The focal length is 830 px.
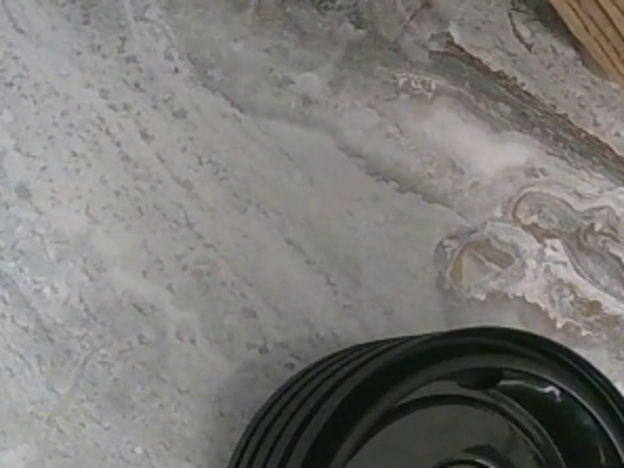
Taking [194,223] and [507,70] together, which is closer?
[194,223]

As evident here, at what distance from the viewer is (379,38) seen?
0.238m

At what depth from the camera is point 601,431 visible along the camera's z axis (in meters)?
0.173

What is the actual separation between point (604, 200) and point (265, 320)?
112mm

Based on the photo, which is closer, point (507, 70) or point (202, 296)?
point (202, 296)

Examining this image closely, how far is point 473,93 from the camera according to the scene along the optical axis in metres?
0.243

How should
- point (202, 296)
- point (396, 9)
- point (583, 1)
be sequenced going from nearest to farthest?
point (583, 1) < point (202, 296) < point (396, 9)

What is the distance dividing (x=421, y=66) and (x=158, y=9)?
7.4 centimetres

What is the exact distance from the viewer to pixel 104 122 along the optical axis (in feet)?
0.715

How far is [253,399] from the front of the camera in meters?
0.217

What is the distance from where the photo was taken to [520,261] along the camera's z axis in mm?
240

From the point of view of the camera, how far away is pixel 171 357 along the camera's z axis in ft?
0.702

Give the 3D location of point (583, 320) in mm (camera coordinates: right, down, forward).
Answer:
(82, 26, 242)

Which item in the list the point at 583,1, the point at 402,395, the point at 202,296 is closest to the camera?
the point at 402,395

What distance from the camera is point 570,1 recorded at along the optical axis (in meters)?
0.199

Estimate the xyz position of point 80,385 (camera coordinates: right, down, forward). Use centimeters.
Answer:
(-5.6, 3.7, 20.8)

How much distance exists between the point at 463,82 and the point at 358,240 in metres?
0.058

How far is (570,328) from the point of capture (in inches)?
9.50

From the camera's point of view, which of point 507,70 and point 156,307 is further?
point 507,70

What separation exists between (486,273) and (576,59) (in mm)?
75

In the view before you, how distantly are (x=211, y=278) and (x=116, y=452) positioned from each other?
49 mm

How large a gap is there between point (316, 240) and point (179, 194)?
38mm

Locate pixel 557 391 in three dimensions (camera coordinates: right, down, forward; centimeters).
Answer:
(5.4, 3.5, 17.5)
